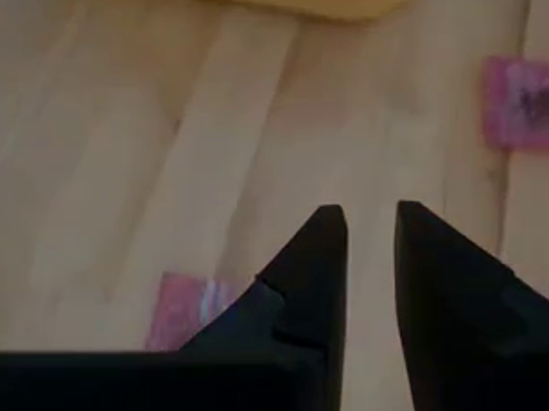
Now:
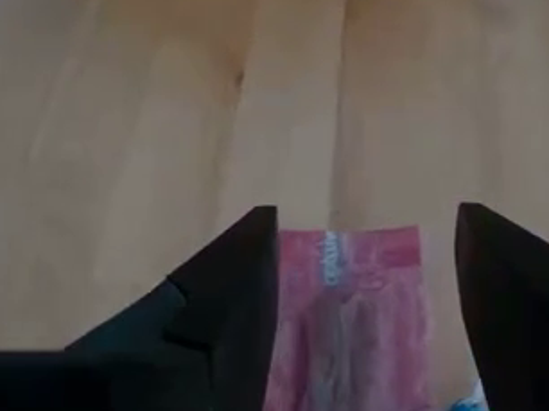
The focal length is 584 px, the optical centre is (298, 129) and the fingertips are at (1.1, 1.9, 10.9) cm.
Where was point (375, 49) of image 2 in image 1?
[298, 118]
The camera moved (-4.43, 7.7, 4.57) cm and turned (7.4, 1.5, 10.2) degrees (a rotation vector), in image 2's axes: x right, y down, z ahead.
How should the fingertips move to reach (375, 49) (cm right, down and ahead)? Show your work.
Same point in image 1: (298, 118)
Lens distortion: small
Without the rotation = (298, 118) rotated by (-7.4, -1.5, -10.2) degrees = (287, 195)
Parallax in y = 195 − 49 = 146 px
Pixels from centre = 195 − 129 = 66 px
Depth = (focal length × move down − pixels from centre × move ahead) / parallax = (584 × 7.7 − 66 × 4.57) / 146 = (4496.8 − 301.62) / 146 = 4195.18 / 146 = 28.7 cm
Right of the camera = (x − centre x) × depth / focal length = (375 − 298) × 28.7 / 584 = 3.8 cm
Down from the camera = (y − centre y) × depth / focal length = (49 − 129) × 28.7 / 584 = -3.9 cm
From the fingertips = (right, down, depth) − fingertips = (3.8, -3.9, 28.7) − (1.1, 1.9, 10.9) = (2.7, -5.8, 17.8) cm
If I closed now, would that point be between the fingertips? no
